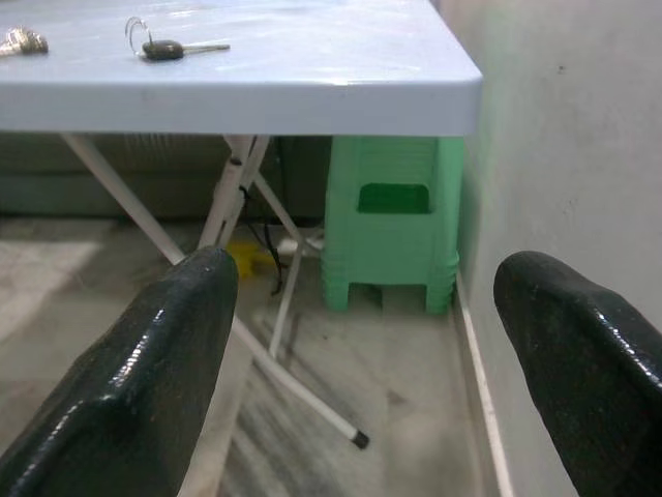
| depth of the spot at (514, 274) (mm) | 94 |
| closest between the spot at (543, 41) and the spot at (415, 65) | spot at (415, 65) |
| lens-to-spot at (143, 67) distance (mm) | 340 |
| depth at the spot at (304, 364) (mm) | 965 |
